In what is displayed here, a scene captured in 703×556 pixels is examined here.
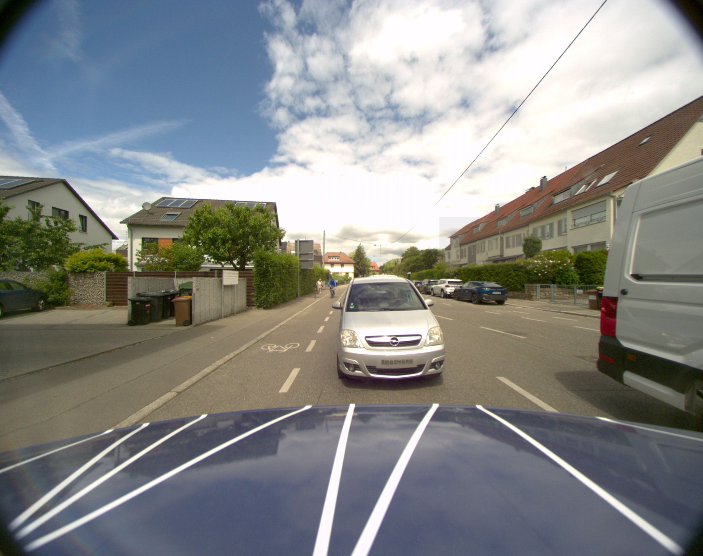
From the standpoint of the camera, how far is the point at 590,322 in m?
2.81

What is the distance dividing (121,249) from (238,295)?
5154cm

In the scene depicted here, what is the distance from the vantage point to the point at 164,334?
7512 millimetres

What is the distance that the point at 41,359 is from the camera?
5.19m

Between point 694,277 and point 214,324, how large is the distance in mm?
10786

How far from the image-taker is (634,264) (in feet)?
8.04

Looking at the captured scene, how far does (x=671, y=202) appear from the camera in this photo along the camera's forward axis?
221 centimetres

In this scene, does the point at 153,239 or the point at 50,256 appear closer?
the point at 50,256

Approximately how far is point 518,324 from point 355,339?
27.6 feet

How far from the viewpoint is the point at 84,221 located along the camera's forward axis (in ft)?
82.6

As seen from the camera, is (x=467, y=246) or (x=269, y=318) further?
(x=467, y=246)

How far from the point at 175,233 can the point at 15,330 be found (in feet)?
56.4

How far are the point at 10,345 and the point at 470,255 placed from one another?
4785 cm

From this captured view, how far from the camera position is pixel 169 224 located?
74.7 ft

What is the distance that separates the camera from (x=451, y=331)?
7860 mm

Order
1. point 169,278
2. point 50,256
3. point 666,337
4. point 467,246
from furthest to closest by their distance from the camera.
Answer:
point 467,246, point 50,256, point 169,278, point 666,337

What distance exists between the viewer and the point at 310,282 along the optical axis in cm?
2368

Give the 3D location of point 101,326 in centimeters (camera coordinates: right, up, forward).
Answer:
(-892, -161, 874)

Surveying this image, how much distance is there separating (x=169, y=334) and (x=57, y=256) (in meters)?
16.9

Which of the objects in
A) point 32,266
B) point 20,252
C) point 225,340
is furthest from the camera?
point 32,266

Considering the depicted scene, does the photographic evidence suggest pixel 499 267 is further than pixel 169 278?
Yes

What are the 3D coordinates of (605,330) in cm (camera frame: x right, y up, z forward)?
(273, -54, 266)

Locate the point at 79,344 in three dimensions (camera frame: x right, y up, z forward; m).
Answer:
(-7.12, -1.65, 6.44)
